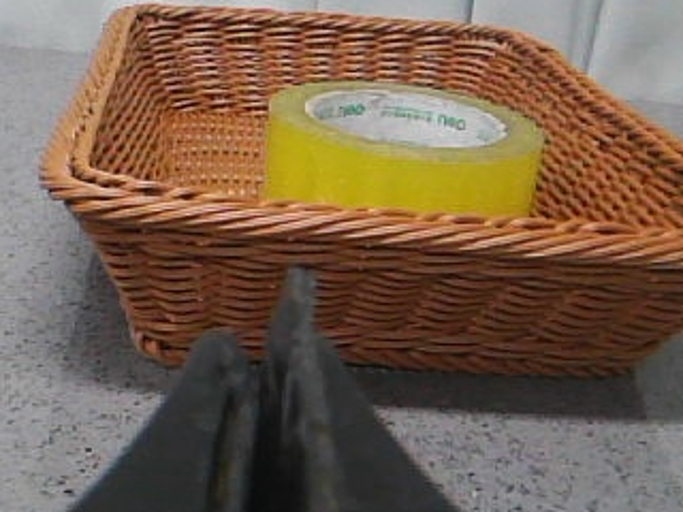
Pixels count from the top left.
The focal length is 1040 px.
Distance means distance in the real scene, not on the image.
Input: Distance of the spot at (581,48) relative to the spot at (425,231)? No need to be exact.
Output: approximately 544 millimeters
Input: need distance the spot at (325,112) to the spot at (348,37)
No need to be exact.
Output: approximately 187 millimeters
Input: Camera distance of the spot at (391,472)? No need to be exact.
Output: approximately 89 millimeters
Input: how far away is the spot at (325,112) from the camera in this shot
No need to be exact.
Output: approximately 436 millimeters
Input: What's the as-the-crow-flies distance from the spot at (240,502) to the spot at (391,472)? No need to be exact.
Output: approximately 18 millimeters
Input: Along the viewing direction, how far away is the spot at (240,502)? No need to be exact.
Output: approximately 100 millimeters
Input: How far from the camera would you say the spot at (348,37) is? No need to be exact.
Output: approximately 610 millimeters
